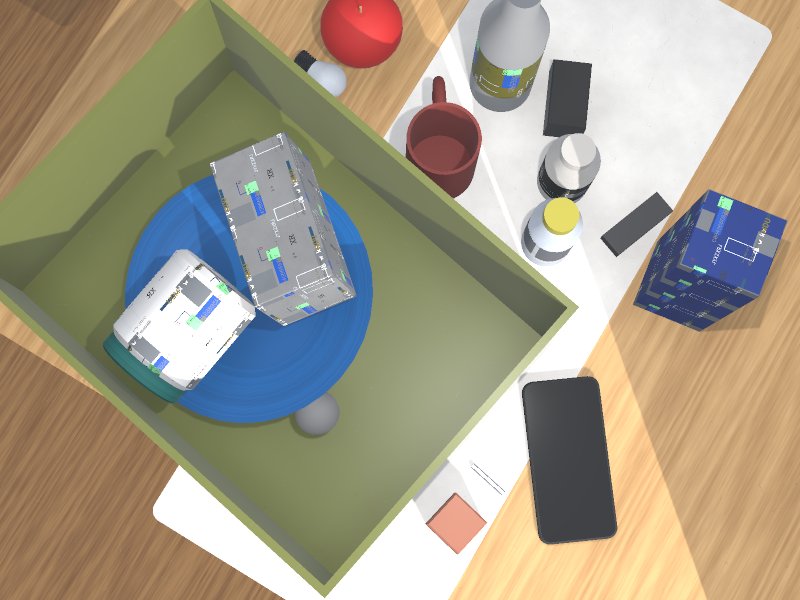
Report the point-to-point distance between the spot at pixel <384, 259> and the phone at <569, 460>. (Unit: mm) Format: JSON

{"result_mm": 250}

Depth to the block at <456, 523>, please. (Unit: mm) Format: JSON

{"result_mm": 1101}

Tell me how far into the scene the bottle at <551, 231> sits, measured from the camera. (Unit: mm) Format: JSON

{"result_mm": 1080}

For the log: distance between the block at <456, 523> and the bottle at <551, 231>? (Unit: mm) Format: JSON

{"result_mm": 266}

Quick sanity check: the phone at <569, 460> more than 2400 millimeters out from the camera? Format: JSON

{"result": false}

Range to the spot at pixel <285, 194>? (Unit: mm) Format: JSON

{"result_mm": 1056}

What's the range from the camera to the spot at pixel <384, 259>? (Unit: mm) Format: JSON

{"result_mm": 1175}

What's the length of the vector from the spot at pixel <176, 403> to the spot at pixel <247, 312>? (Unit: mm) Format: JSON

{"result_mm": 130}

